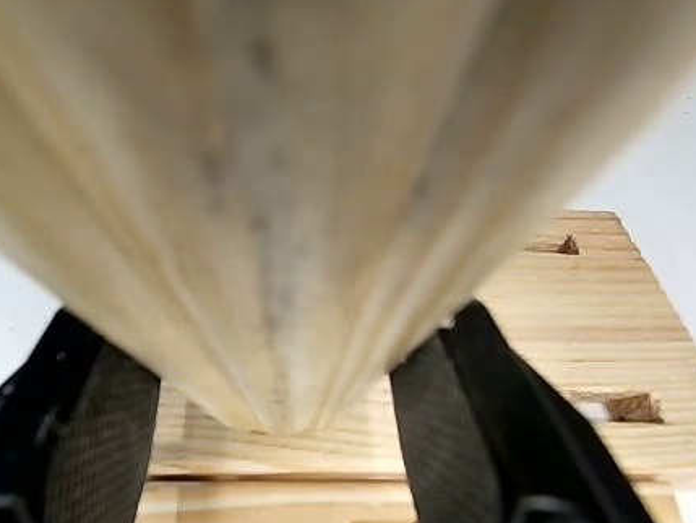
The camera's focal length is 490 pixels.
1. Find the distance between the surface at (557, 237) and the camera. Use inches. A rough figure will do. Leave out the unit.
8
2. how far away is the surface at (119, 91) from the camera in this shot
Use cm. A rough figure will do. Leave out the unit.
5
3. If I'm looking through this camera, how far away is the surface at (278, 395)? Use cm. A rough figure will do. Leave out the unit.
8
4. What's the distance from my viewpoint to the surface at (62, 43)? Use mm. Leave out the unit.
46
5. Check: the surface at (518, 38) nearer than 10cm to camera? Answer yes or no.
yes
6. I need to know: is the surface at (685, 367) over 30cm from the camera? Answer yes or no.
no
